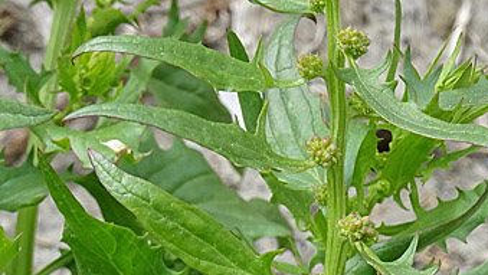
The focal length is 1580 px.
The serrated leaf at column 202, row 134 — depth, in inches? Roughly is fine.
Roughly 14 in

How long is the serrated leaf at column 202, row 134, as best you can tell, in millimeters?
Roughly 54 mm

